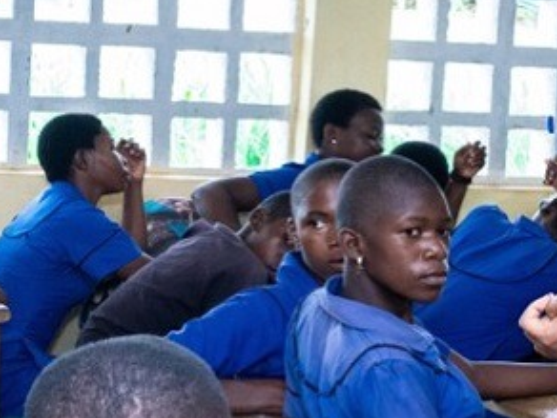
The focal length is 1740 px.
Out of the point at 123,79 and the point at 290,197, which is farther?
the point at 123,79

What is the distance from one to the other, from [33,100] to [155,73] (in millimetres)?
486

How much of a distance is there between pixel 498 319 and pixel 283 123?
2.83 metres

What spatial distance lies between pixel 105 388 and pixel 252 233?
2.79m

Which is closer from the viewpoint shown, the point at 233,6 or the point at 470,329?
the point at 470,329

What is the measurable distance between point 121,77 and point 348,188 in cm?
370

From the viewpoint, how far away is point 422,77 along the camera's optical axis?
7028 millimetres

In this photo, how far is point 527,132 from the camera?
23.7 ft

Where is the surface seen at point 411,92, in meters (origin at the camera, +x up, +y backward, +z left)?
(0.47, -7.02, -0.53)

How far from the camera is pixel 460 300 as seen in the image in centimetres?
417

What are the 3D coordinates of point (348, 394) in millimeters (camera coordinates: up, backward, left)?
(-301, -2823, -113)

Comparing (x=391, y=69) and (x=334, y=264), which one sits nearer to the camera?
(x=334, y=264)

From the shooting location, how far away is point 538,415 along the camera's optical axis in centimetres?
345

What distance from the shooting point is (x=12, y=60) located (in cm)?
657

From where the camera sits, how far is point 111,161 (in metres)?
5.33

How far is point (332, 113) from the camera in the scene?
614 cm

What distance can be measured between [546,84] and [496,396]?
3.80 meters

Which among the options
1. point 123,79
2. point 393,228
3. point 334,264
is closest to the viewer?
point 393,228

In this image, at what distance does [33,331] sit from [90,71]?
2.06 meters

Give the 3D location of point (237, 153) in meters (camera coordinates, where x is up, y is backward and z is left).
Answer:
(0.22, -6.87, 0.16)

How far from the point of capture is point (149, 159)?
675 cm

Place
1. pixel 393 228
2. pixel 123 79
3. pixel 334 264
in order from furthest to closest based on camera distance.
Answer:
pixel 123 79
pixel 334 264
pixel 393 228

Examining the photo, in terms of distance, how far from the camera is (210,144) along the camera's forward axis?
684cm
